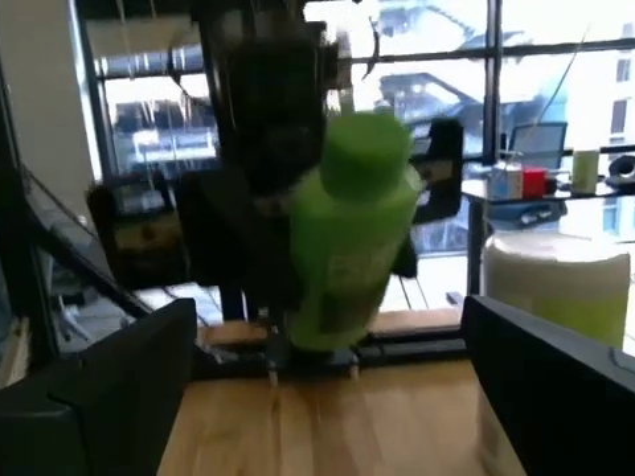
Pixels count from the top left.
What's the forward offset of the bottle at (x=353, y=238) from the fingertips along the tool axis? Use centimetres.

1.3 cm.

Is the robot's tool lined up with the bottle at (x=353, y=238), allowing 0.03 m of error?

Yes.

